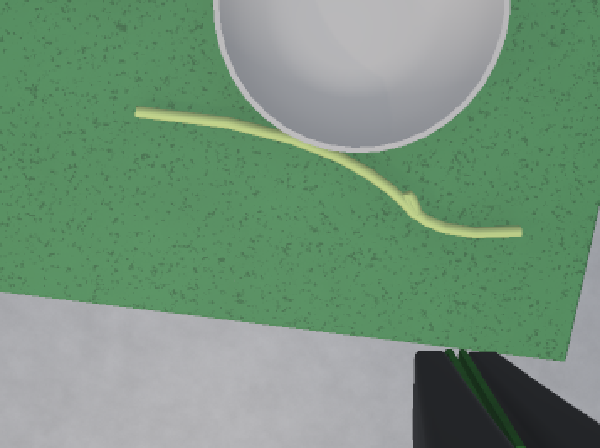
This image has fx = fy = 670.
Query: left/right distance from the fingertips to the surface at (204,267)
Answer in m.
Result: left: 0.078 meters
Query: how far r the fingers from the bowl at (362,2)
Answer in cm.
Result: ~27.4 centimeters
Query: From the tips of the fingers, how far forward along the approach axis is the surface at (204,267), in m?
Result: ~0.261 meters
